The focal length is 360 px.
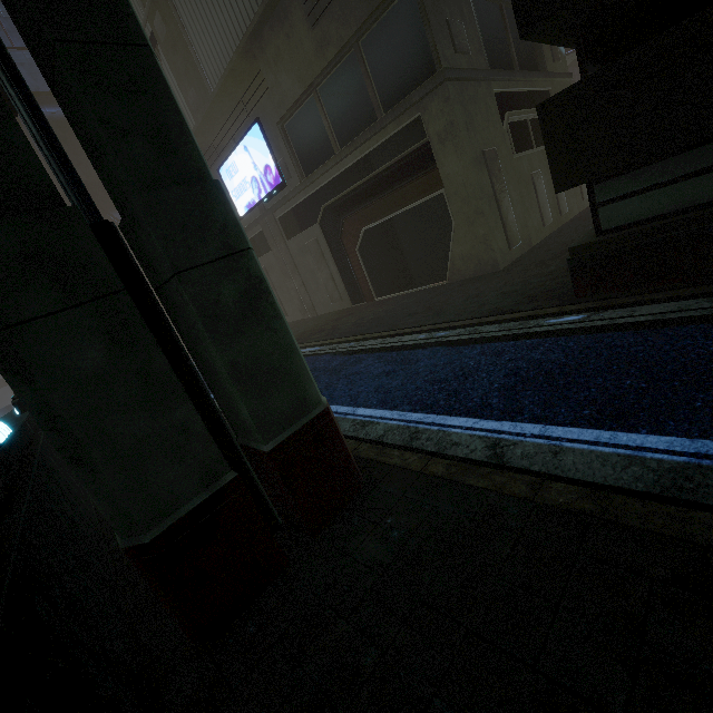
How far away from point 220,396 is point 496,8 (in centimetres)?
1808

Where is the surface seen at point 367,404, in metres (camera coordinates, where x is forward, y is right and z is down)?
(6.33, 0.19, 0.86)

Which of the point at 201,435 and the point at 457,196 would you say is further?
the point at 457,196

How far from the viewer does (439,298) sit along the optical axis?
1203 cm

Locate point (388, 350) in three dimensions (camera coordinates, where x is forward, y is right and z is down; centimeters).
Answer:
(891, 79, -15)

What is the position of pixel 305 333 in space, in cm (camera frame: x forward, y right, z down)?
(1625, -231, -104)

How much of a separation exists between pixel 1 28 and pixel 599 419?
161ft

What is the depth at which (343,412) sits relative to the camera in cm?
642

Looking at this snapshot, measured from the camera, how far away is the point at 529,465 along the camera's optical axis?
11.5ft

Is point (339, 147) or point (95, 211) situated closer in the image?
point (95, 211)

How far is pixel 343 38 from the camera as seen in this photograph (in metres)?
12.3

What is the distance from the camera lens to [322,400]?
12.9 ft

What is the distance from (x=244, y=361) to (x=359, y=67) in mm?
13926

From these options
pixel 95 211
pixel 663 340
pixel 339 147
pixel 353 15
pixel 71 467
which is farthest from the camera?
pixel 339 147

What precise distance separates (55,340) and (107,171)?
1.58m

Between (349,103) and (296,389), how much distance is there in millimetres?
14022

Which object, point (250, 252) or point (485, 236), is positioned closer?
point (250, 252)

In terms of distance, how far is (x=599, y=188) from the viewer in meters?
6.28

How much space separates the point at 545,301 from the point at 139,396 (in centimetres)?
757

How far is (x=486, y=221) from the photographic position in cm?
1189

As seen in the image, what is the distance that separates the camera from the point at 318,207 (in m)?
17.0

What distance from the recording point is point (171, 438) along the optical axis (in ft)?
9.49

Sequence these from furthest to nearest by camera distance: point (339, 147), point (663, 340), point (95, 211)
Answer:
point (339, 147)
point (663, 340)
point (95, 211)
